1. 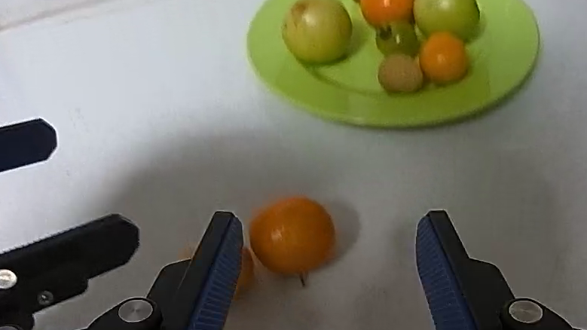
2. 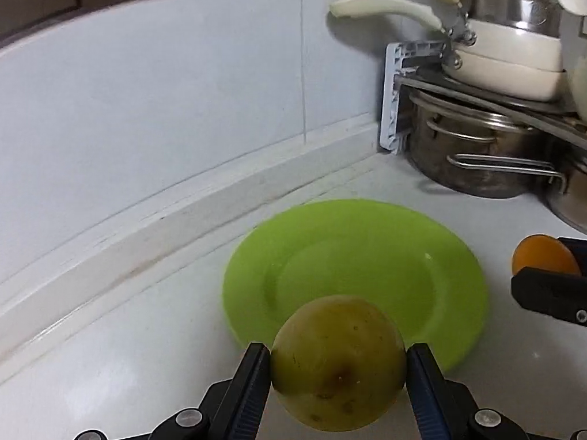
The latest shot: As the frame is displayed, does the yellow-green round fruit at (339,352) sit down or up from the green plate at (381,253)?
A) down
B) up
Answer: A
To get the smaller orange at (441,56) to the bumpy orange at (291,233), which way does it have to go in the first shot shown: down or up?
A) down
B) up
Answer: A
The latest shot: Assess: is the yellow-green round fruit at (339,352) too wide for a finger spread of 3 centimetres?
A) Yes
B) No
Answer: A
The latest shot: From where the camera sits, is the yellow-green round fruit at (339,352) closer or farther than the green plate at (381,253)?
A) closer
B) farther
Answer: A
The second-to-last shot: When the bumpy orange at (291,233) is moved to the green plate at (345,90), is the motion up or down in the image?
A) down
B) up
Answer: B
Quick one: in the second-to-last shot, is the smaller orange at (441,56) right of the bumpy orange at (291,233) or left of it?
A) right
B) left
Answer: A
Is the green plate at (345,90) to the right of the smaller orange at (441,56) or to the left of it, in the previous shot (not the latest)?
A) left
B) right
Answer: A
